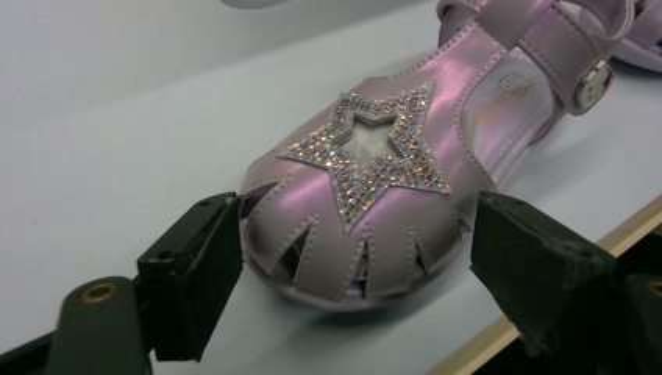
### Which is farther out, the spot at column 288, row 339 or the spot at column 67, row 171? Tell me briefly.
The spot at column 67, row 171 is the more distant one.

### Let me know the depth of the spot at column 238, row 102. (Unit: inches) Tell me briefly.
Roughly 6.9 inches.

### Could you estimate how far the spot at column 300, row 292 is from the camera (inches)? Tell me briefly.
4.1 inches or so.

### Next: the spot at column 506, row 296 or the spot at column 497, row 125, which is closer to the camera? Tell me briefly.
The spot at column 506, row 296 is nearer the lens.

